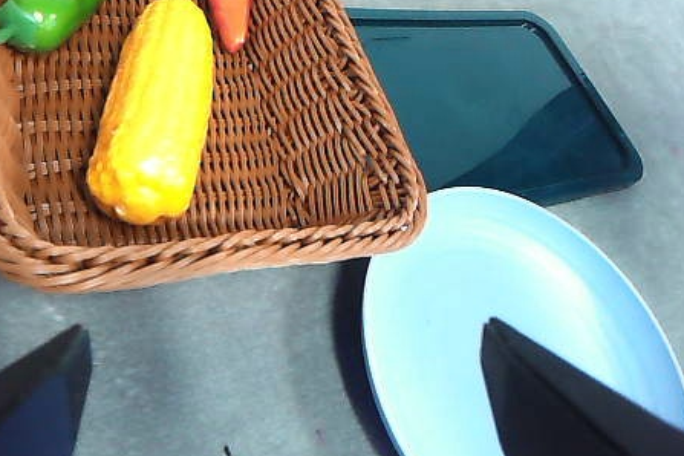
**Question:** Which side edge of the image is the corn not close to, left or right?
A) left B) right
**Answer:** B

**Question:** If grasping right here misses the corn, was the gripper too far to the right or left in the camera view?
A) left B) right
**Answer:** B

